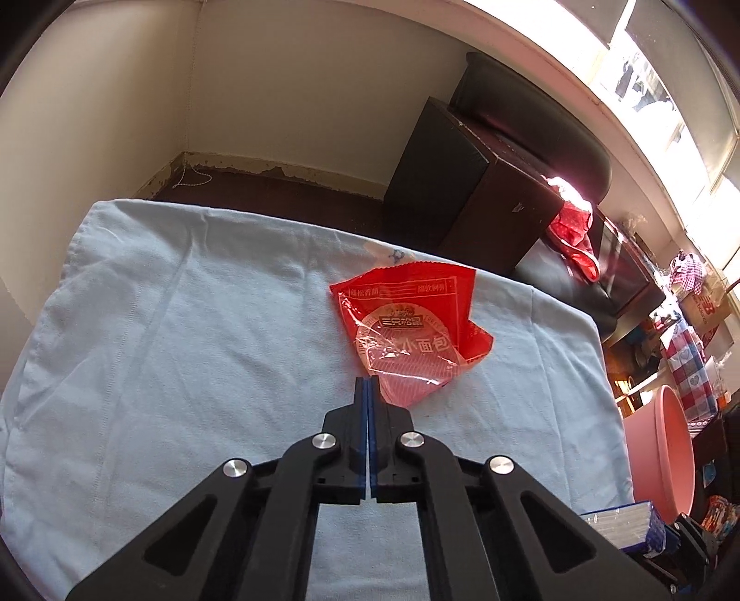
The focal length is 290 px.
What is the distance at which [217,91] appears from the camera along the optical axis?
73.6 cm

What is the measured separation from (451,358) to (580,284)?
2.512 feet

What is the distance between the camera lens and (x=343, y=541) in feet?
0.34

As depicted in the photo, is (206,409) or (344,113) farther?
(344,113)

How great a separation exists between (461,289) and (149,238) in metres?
0.21

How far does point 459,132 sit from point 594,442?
642 millimetres

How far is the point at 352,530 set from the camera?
107 mm

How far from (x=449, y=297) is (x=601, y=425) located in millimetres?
219

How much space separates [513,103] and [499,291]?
0.90 meters

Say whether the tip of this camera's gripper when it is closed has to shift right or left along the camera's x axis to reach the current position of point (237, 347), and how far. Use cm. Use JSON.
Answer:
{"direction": "left", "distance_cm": 7.1}

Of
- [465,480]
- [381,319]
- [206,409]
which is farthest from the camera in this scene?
[381,319]

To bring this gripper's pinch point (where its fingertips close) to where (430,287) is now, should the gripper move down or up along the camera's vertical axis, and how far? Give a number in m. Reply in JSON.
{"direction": "up", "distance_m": 0.051}

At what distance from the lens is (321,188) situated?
45.33 inches

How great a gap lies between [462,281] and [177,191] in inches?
46.72

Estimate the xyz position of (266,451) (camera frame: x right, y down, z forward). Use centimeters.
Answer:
(-4.8, 6.5, 11.8)

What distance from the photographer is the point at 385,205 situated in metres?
1.14

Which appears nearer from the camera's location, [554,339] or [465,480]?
[465,480]

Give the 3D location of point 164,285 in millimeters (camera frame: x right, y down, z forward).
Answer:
(-127, -18, 145)

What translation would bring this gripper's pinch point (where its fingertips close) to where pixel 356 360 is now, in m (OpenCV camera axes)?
(-0.006, -0.008, 0.033)

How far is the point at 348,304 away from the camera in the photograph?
0.17 metres

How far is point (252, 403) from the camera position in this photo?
130 millimetres

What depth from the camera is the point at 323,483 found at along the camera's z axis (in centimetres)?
6.6

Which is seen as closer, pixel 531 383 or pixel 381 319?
pixel 381 319

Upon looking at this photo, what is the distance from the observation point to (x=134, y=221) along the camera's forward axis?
0.15 m

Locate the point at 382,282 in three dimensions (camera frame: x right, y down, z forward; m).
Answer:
(0.009, -0.020, 0.177)

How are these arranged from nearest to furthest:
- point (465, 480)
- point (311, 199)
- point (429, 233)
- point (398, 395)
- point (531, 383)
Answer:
point (465, 480), point (398, 395), point (531, 383), point (429, 233), point (311, 199)

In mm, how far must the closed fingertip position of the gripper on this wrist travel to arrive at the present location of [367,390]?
21
